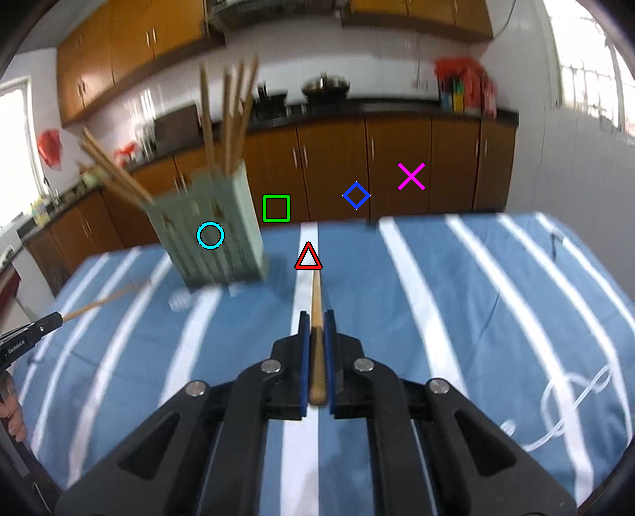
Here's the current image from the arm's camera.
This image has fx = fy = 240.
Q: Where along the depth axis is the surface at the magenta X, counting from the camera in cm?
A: ~136.1 cm
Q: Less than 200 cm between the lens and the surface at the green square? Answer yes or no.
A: yes
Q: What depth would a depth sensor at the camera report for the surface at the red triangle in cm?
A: ~35.5 cm
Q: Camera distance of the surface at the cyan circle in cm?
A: ~27.1 cm
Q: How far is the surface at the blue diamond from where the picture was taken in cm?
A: ~143.9 cm
